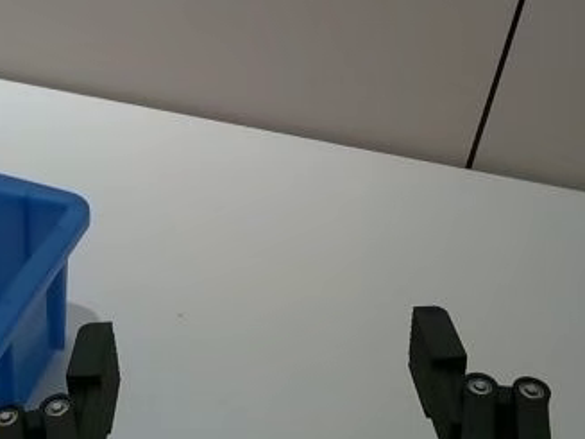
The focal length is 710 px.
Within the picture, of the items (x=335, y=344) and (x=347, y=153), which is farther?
(x=347, y=153)

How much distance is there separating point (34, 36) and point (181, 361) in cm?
31.0

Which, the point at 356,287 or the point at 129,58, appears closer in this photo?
the point at 356,287

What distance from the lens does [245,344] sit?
35.7cm

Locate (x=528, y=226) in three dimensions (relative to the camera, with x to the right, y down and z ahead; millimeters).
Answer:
(157, 4, 486)

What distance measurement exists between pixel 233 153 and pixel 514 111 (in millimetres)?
207

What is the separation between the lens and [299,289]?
1.303 ft

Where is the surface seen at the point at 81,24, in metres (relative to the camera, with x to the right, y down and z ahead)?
(-0.159, -0.147, 0.511)

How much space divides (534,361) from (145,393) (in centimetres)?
20.3

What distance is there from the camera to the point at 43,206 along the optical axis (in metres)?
0.299

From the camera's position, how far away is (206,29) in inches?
19.89

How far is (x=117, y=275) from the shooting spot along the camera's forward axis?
1.245 feet

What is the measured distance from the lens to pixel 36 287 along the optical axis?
25.9 cm

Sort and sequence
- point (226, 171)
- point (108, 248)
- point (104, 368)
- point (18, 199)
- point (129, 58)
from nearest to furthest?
point (104, 368)
point (18, 199)
point (108, 248)
point (226, 171)
point (129, 58)

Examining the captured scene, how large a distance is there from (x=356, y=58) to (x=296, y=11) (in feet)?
0.183

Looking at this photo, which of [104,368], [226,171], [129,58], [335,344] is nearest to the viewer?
[104,368]

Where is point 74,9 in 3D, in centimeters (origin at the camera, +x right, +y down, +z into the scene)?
(-16.4, -15.7, 50.6)

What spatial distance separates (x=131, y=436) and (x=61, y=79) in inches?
12.94

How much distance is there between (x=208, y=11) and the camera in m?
0.498

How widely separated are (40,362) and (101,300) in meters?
0.059

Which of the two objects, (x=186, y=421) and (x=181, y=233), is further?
(x=181, y=233)

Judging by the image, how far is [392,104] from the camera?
0.525 m

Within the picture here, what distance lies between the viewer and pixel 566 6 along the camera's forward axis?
47.3cm
